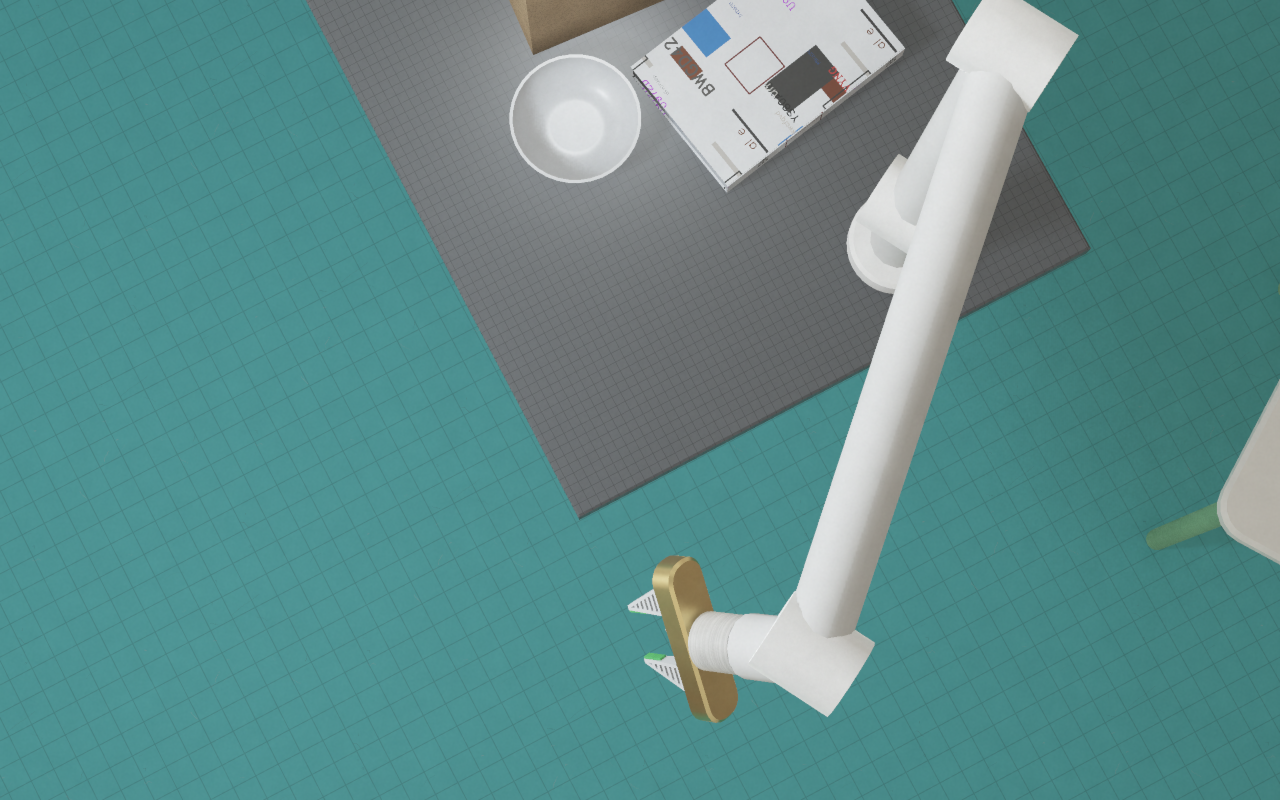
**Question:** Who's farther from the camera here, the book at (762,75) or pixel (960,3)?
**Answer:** Pixel (960,3).

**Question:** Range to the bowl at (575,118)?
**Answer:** 2.62 m.

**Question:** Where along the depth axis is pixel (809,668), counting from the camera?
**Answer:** 2.21 m.

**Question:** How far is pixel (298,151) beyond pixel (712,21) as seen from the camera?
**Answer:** 0.95 m.

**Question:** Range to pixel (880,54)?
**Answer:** 2.60 m.

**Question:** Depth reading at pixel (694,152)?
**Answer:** 2.62 m.

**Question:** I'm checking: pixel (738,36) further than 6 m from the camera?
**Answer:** No.

